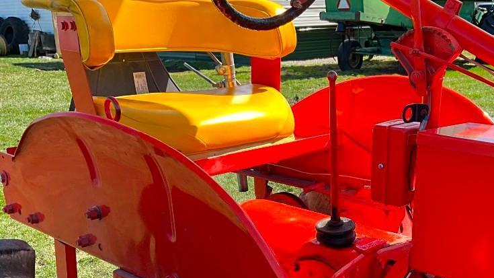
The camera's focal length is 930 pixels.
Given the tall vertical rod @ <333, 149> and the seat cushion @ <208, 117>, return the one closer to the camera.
The tall vertical rod
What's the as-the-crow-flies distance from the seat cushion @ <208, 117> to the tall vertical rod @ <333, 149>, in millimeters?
575 mm
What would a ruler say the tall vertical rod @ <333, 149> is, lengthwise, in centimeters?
27.3 cm
